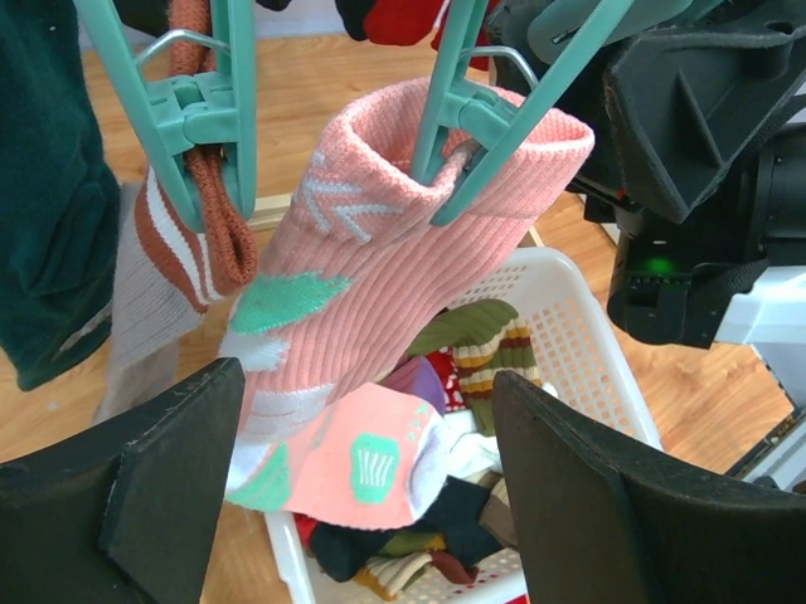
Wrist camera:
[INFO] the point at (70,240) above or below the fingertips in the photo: Above.
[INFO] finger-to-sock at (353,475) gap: 8.4 in.
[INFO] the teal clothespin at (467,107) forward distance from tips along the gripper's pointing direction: 0.5 in.
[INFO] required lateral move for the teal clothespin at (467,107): Right.
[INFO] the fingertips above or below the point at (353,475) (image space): Above.
